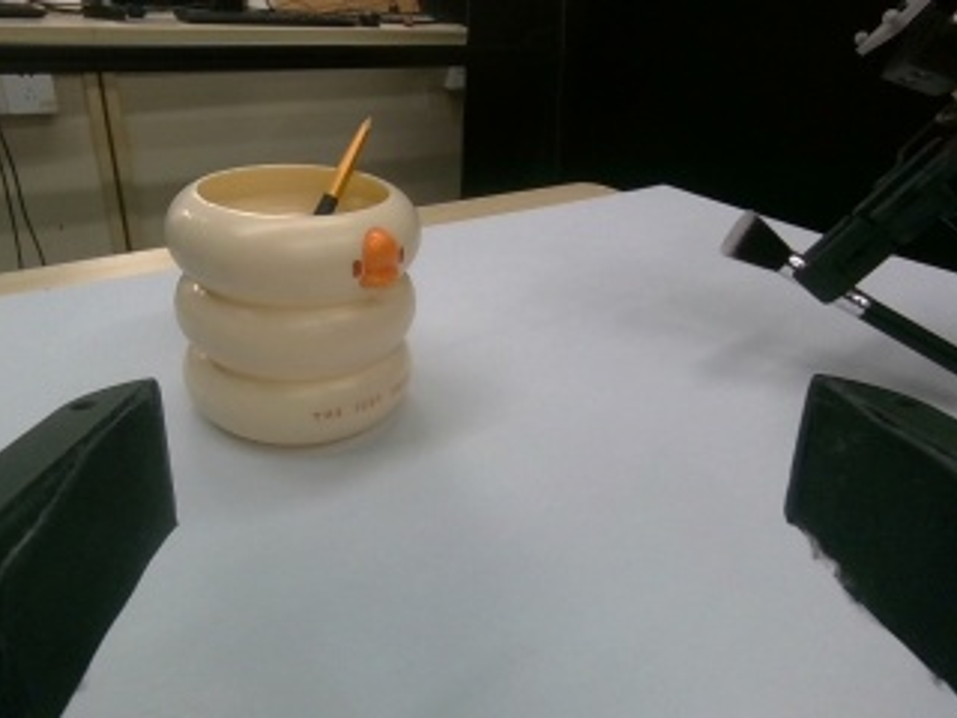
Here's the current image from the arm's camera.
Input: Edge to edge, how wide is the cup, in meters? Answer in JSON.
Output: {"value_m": 0.10}
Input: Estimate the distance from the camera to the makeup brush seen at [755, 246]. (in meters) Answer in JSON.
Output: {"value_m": 0.34}
